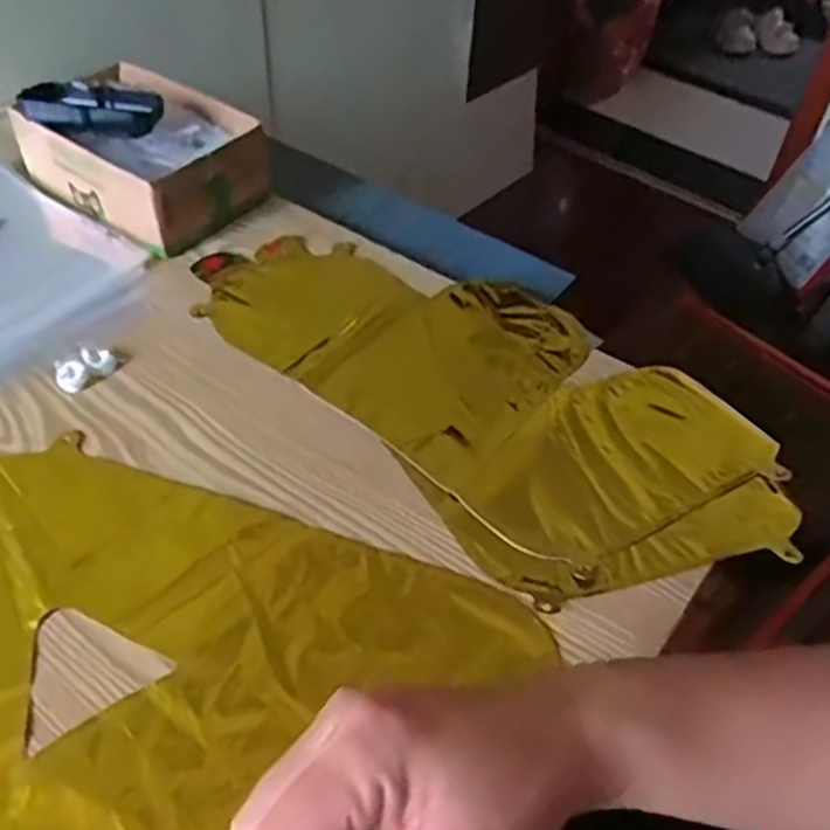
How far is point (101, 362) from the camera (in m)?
0.544
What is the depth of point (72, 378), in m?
0.533
